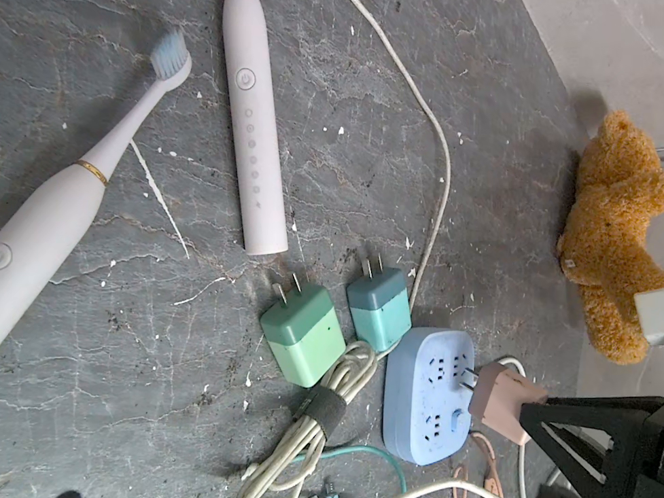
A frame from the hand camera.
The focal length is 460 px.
Is the x-value of the power strip larger than that of the green adapter at pixel 300,325 in the image? yes
If the green adapter at pixel 300,325 and the power strip were accidentally swapped, on which side of the power strip would the green adapter at pixel 300,325 then be, right or left? right
